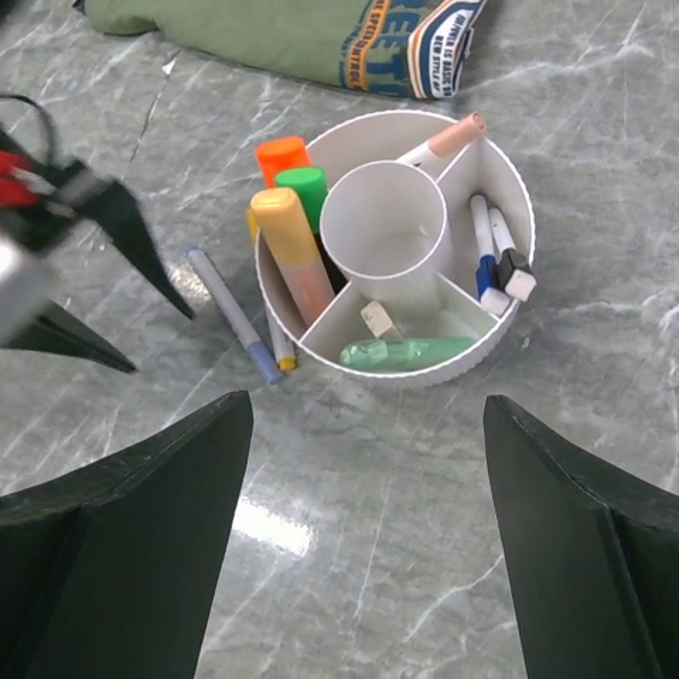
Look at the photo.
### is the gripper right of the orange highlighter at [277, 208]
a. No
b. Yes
b

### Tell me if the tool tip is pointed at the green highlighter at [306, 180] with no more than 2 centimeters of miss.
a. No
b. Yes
a

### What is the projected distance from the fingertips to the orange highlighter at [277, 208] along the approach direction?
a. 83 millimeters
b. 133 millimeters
b

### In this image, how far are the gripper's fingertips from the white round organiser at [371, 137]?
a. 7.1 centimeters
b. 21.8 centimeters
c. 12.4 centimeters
b

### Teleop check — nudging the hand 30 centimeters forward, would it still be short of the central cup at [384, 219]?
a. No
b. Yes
a

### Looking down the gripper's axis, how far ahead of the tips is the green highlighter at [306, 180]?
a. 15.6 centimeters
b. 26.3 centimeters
a

